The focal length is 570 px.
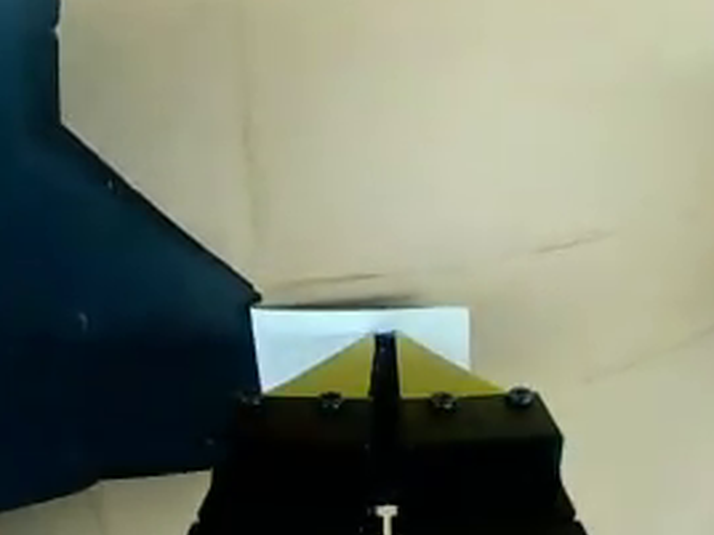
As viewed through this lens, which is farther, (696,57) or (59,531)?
(696,57)

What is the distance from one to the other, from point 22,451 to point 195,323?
0.06 metres

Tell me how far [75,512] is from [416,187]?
115mm

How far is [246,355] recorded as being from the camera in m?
0.12

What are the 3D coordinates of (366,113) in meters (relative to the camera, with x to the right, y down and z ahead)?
(0.002, -0.034, 0.120)

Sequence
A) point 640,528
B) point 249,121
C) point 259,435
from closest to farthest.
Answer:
point 259,435 < point 249,121 < point 640,528

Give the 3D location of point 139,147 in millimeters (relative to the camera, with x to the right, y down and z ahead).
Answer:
(-46, -23, 109)

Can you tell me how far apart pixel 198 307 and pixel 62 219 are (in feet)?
0.12

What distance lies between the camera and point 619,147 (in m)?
0.14

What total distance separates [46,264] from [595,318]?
5.32 inches

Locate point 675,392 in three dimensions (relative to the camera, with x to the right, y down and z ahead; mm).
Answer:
(98, 44, 155)

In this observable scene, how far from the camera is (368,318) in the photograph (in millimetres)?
124

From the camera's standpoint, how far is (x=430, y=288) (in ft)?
0.42

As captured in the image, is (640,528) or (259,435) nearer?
(259,435)

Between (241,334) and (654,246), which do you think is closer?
(241,334)

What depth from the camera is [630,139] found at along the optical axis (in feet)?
0.46

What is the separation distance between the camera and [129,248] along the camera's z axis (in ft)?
0.37

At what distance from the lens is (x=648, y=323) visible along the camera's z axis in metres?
0.15

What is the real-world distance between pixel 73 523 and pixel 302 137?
0.11m

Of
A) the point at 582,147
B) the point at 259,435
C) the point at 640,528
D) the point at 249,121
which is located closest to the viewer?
the point at 259,435

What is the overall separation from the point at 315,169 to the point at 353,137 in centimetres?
1.1

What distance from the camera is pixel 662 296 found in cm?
14.8

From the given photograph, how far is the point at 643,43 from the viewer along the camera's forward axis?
0.14m
